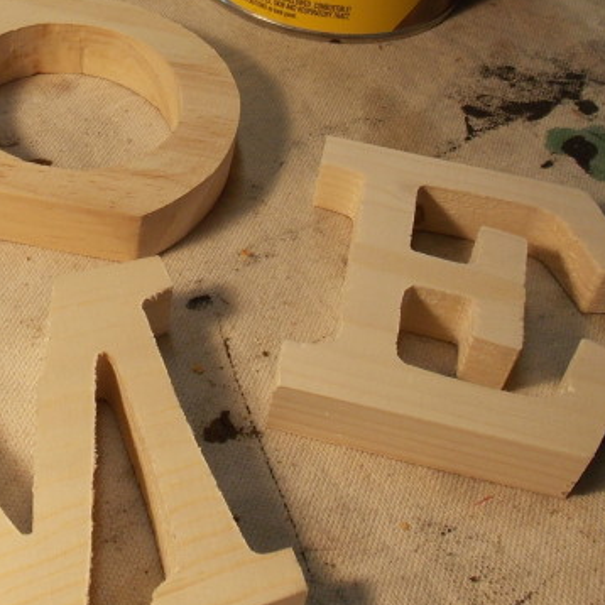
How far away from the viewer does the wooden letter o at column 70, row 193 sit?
Maybe 0.429 metres.
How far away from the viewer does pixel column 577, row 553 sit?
Maybe 0.380 metres.
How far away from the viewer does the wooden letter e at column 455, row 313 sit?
Maybe 0.425 metres.
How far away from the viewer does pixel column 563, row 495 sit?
Maybe 0.393 metres.
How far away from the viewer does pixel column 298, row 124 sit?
Maybe 0.495 metres.
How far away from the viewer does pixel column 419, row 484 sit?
Maybe 0.394 metres.
